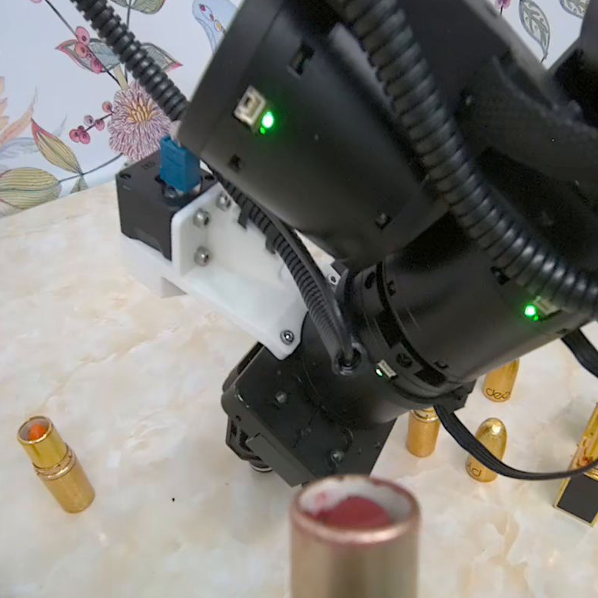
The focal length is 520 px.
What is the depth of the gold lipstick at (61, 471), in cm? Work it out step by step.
Physical span ≈ 5.7 cm
Edges: (26, 421), (86, 507)
Span in pixels = √((86 - 26)² + (507 - 421)²) = 105 px
Depth = focal length × physical span / span in pixels = 520 × 5.7 / 105 = 28.2 cm
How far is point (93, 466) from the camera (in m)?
0.306
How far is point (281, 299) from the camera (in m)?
0.204
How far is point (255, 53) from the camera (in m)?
0.102
